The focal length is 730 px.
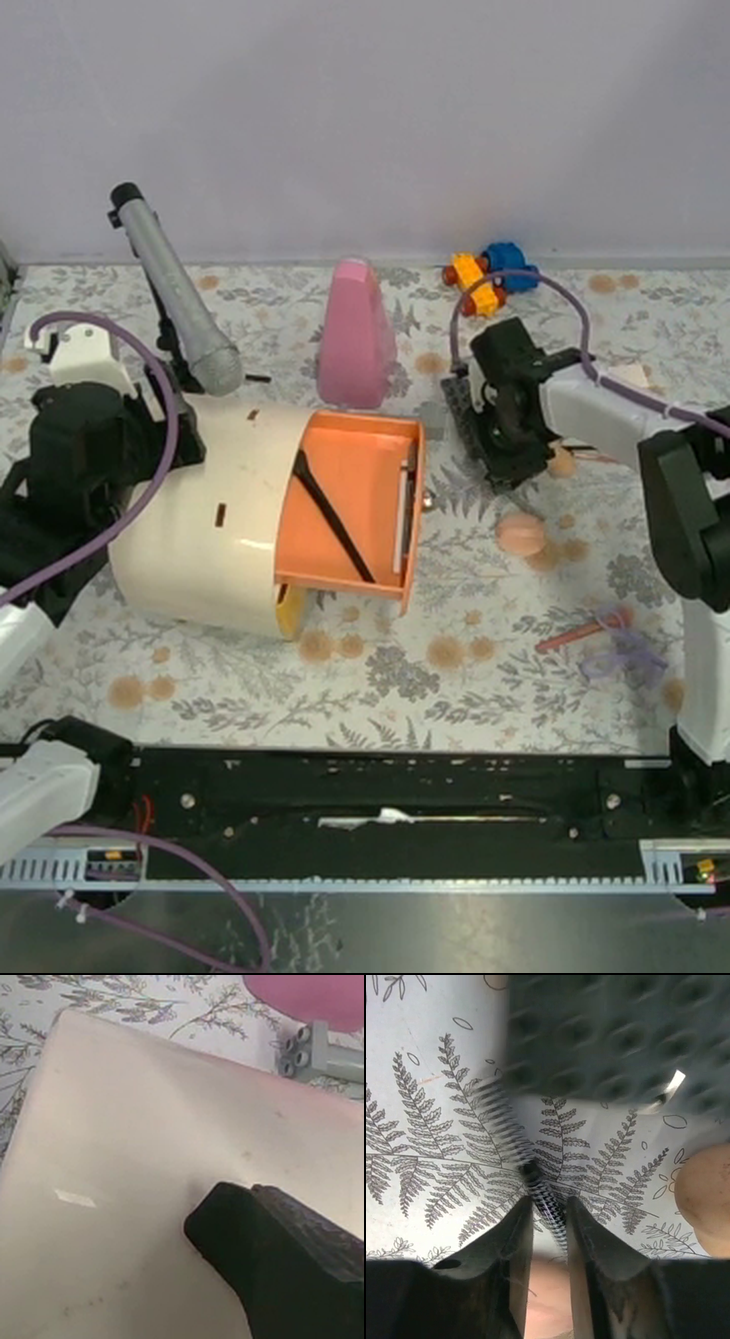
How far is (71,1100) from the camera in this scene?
0.161m

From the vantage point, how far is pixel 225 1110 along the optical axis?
6.76 inches

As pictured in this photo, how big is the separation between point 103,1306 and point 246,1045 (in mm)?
335

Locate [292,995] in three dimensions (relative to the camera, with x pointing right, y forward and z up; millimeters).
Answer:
(66, 451, 99)

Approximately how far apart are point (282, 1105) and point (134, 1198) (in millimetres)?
50

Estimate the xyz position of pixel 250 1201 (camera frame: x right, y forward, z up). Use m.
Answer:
(0.012, 0.142, -0.008)

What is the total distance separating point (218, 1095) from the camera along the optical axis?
0.572ft

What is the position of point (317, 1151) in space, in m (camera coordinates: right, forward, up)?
(0.031, 0.173, 0.002)

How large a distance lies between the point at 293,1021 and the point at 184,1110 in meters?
0.320

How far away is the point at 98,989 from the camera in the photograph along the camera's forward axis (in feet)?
1.418

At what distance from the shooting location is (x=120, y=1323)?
140mm

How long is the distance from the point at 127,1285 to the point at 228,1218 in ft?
0.081

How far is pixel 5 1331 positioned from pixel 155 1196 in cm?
4.1

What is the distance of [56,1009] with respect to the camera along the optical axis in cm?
42.0

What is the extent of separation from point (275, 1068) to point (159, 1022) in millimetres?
78

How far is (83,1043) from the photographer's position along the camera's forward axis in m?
0.174

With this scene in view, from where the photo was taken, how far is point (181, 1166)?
0.158 meters

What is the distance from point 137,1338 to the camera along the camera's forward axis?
0.459 feet
